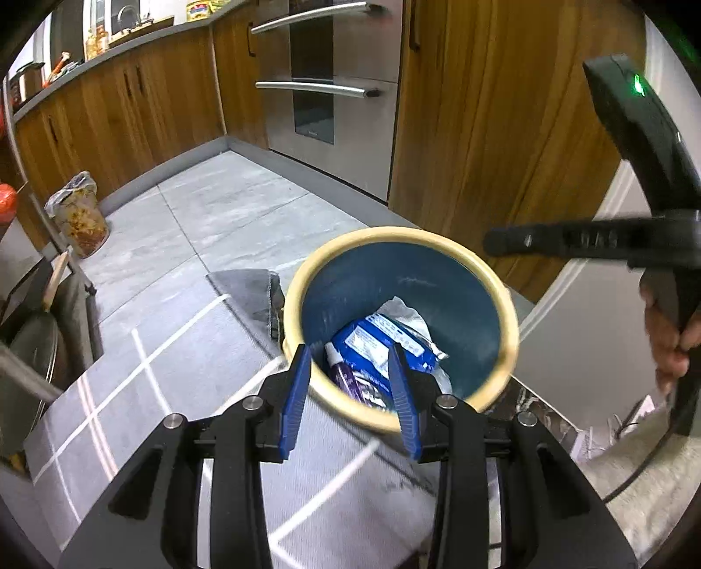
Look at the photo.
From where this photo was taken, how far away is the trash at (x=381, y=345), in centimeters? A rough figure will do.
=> 40 cm
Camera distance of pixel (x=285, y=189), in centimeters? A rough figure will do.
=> 94 cm
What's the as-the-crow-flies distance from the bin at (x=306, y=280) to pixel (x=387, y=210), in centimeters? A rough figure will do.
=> 46 cm
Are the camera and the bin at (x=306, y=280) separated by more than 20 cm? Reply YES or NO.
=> YES
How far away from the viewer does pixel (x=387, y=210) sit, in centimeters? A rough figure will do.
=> 69 cm
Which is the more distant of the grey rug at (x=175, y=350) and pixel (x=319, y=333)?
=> pixel (x=319, y=333)
